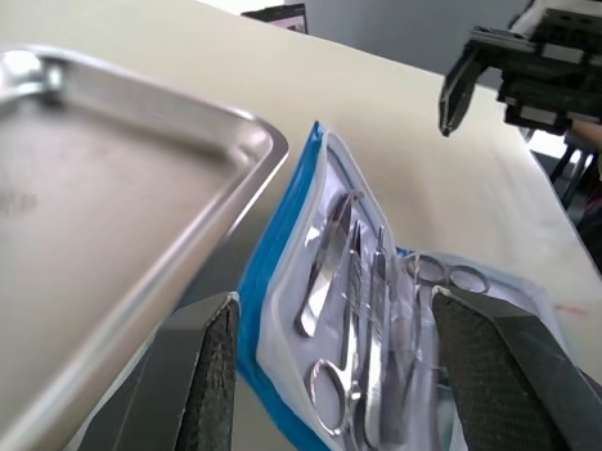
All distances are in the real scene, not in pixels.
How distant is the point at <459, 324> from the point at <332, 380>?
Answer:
~0.10 m.
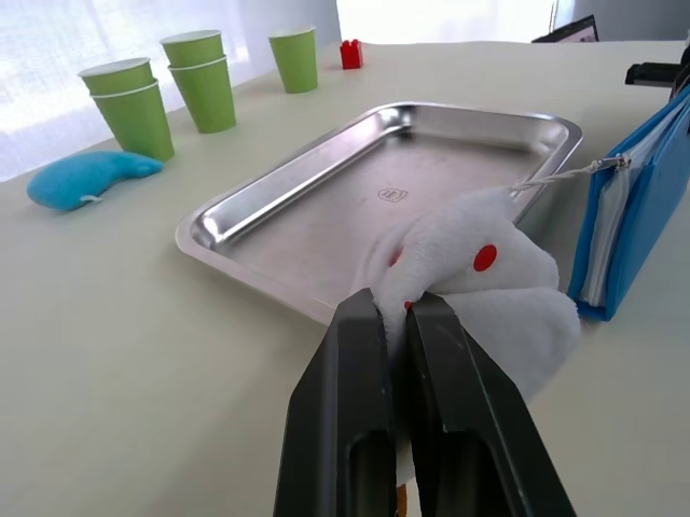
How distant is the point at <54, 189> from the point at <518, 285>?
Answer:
~0.44 m.
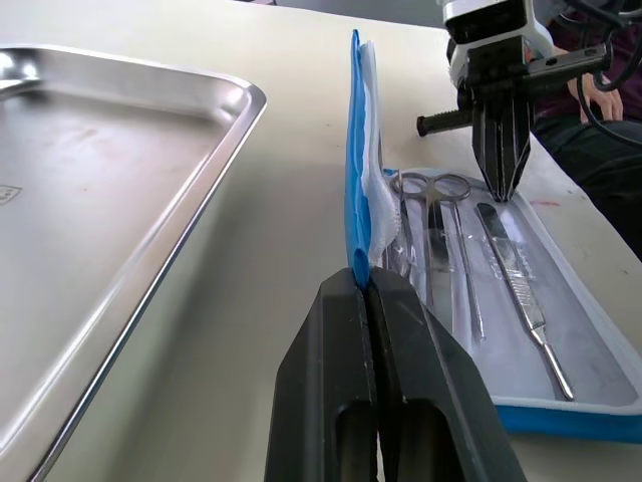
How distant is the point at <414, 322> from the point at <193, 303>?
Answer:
~0.11 m.
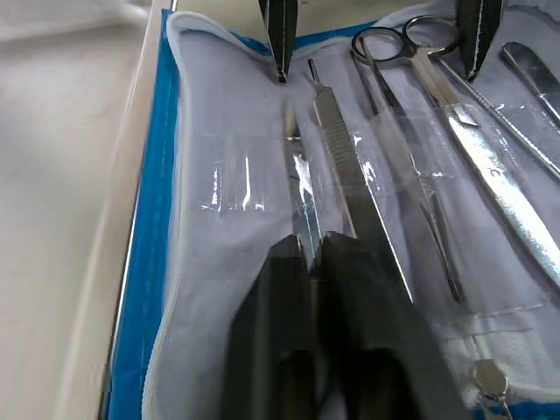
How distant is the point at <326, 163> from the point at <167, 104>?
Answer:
~0.06 m.
